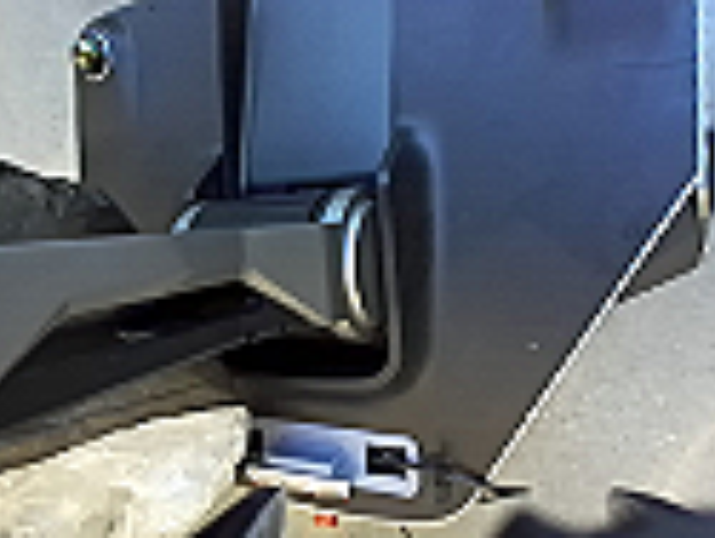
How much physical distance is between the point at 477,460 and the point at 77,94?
22.89 inches

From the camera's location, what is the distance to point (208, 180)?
0.537 m

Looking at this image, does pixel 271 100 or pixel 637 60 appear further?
pixel 271 100

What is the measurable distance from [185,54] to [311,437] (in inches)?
16.14

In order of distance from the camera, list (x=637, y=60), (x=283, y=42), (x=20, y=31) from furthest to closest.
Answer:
(x=20, y=31), (x=283, y=42), (x=637, y=60)

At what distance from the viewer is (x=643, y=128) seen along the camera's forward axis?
1.210ft

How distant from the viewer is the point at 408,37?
1.446 feet

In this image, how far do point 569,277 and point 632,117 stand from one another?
0.413 ft

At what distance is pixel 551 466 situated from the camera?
69.5 cm

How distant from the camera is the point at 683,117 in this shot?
356 mm

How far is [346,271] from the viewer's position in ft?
1.278

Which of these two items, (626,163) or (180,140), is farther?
(180,140)

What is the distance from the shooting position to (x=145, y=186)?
1.899 feet

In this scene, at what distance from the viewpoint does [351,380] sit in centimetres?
43.5

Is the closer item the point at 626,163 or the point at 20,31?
the point at 626,163

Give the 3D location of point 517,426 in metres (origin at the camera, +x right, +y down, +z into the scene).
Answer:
(0.125, 0.124, 0.401)

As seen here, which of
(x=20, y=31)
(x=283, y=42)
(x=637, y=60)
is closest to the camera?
(x=637, y=60)

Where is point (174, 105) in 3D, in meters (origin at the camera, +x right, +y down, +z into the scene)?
(-0.195, -0.174, 0.560)

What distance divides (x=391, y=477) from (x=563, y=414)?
0.338 m

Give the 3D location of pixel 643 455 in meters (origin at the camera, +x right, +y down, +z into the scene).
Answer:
(0.364, 0.238, 0.646)

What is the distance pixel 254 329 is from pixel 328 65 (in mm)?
285

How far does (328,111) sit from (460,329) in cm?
23.8

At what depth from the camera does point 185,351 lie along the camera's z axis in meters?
0.273
